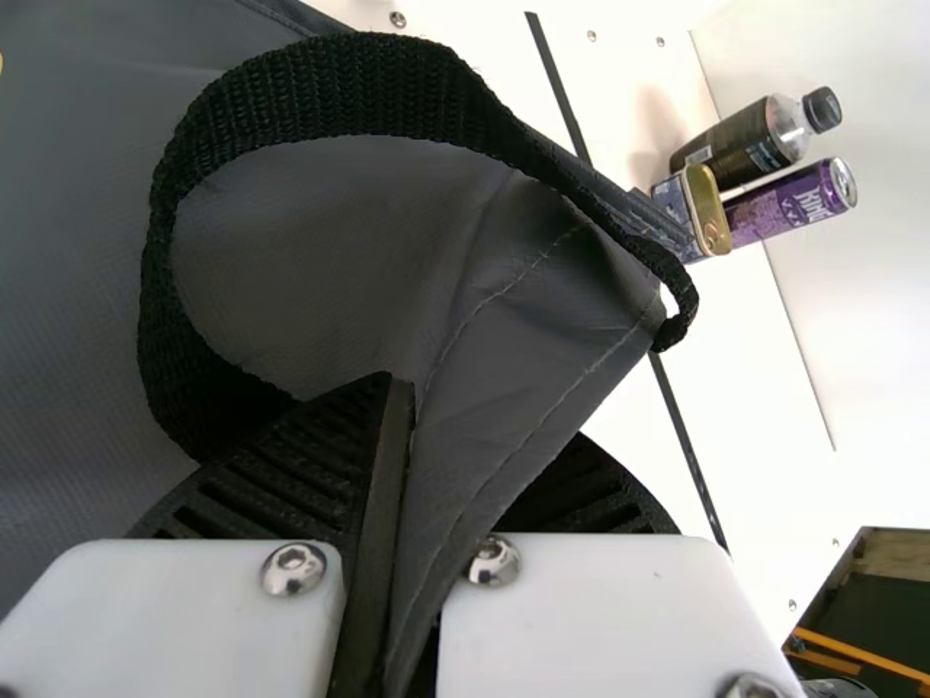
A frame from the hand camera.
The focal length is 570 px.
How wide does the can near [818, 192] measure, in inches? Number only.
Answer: 2.1
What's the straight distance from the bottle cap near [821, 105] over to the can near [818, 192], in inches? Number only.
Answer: 3.2
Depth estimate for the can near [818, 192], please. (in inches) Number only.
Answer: 21.7
